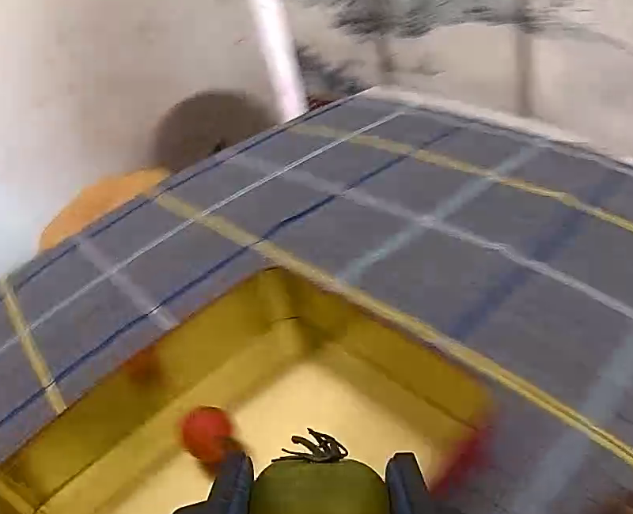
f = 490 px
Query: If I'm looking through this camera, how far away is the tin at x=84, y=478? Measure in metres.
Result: About 0.261 metres.
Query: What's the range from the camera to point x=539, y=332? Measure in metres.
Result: 0.290 metres.
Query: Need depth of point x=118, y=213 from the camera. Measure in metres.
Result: About 0.572 metres from the camera.
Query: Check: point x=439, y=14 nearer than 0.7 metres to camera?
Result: no
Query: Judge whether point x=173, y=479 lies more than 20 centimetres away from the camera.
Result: yes
